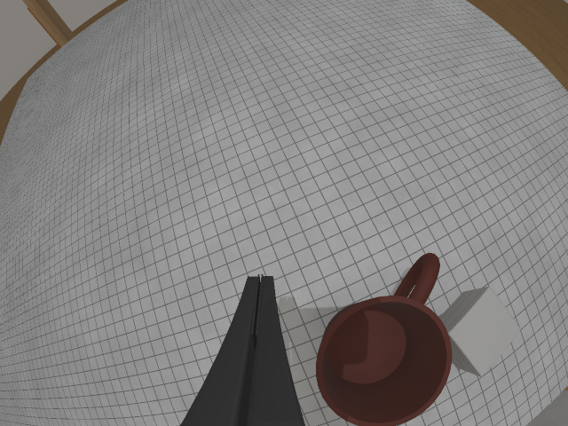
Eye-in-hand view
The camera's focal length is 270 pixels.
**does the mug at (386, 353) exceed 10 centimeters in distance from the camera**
Yes.

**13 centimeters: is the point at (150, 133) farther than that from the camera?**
Yes.

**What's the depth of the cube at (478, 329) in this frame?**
13.4 centimeters or so.

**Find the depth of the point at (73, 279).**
24.9 centimeters or so.

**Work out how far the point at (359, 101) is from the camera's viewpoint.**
About 26.2 centimeters.

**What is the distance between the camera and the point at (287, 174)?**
The depth is 24.5 centimeters.

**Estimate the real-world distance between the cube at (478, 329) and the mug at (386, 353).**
Approximately 7.1 centimeters.

